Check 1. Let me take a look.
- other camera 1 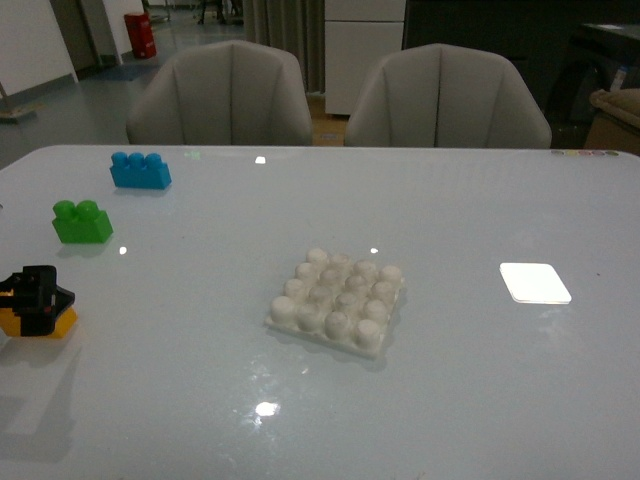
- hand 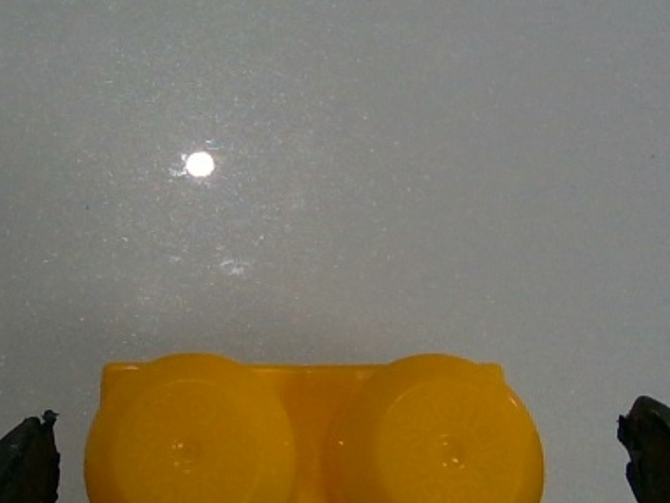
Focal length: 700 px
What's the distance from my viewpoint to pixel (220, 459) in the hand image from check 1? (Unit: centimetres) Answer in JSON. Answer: {"estimate_cm": 8.1}
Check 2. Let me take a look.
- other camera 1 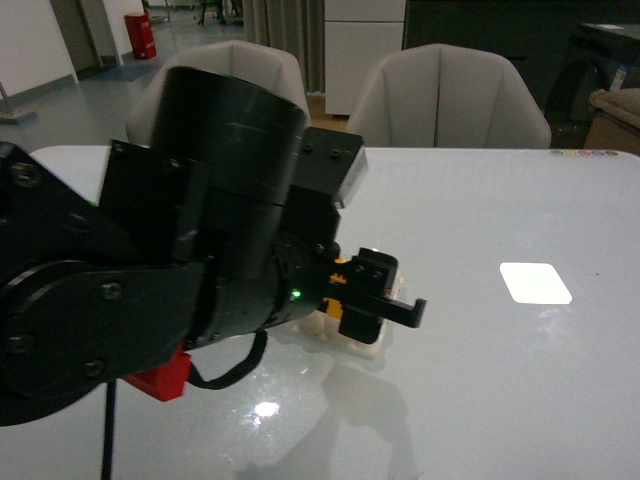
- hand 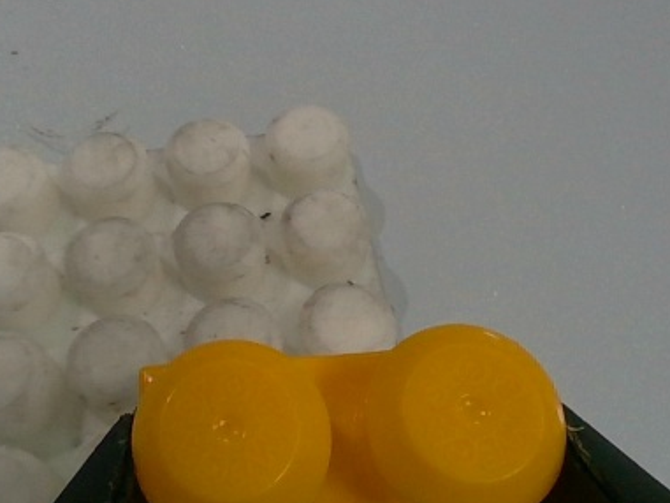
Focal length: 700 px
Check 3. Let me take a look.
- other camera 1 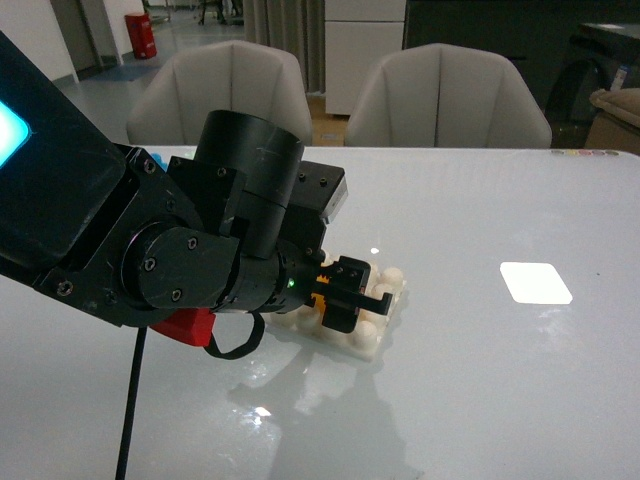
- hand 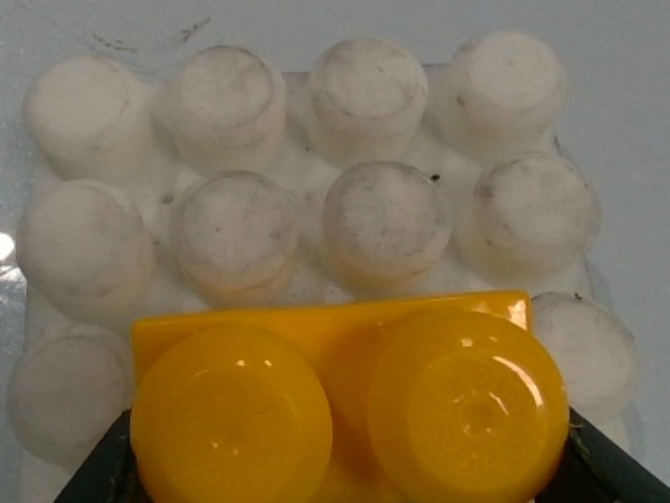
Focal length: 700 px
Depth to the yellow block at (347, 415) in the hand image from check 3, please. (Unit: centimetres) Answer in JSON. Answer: {"estimate_cm": 9.3}
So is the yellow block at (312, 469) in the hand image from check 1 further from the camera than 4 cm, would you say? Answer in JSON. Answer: {"estimate": true}
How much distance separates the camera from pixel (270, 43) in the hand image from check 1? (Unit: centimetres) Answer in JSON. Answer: {"estimate_cm": 18.1}
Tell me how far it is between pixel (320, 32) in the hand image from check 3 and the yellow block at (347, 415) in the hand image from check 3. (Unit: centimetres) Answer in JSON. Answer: {"estimate_cm": 12.3}
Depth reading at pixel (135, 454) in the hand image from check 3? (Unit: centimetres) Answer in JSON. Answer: {"estimate_cm": 8.5}
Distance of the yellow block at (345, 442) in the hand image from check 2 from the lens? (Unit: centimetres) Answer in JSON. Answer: {"estimate_cm": 9.4}
